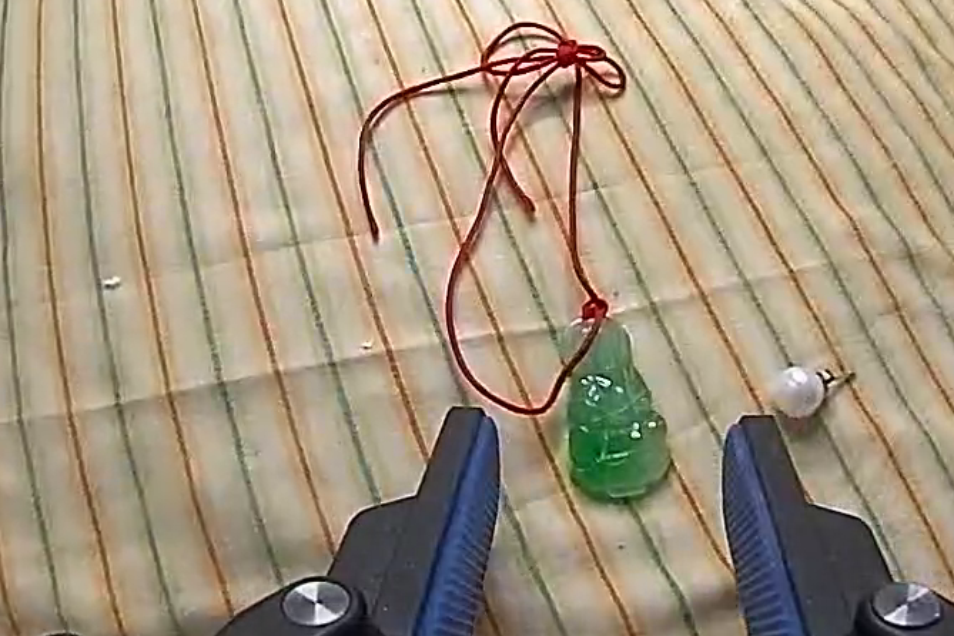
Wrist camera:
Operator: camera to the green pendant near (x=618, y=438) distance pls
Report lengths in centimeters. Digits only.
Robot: 14
